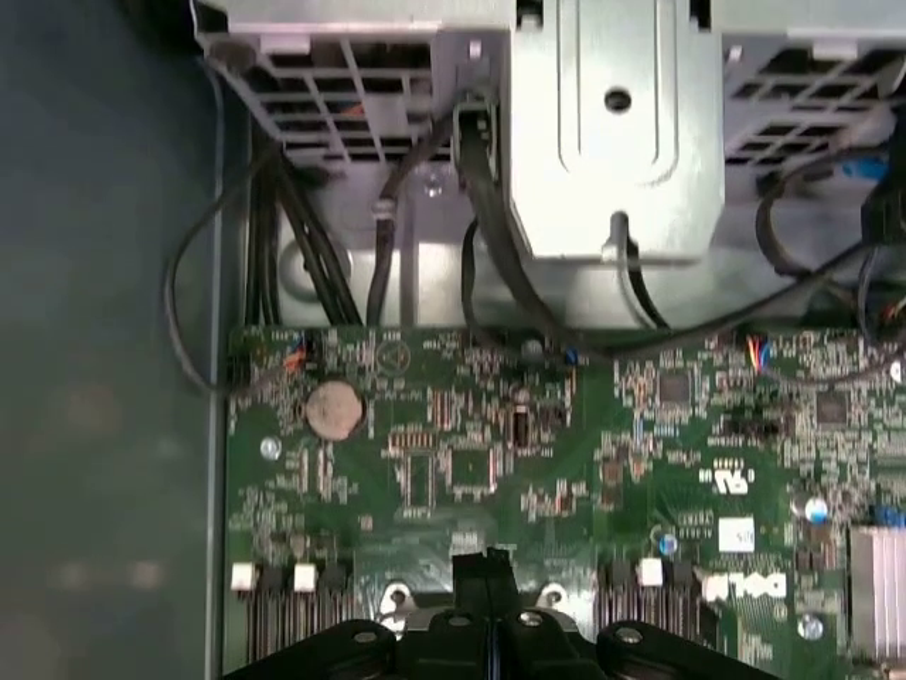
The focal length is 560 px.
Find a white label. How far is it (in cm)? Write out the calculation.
Location: (734, 530)
Edge pixels: (736, 517), (736, 553)
Size in pixels = 553 - 517 = 36 px
Physical size ≈ 1.3 cm
Depth = focal length · physical size / size in pixels = 560 · 1.3 / 36 = 20.2 cm
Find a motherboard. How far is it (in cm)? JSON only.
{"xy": [694, 495], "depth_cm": 20.2}
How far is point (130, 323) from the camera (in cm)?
14.7
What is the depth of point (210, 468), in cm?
19.5
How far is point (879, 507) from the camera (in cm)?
20.0
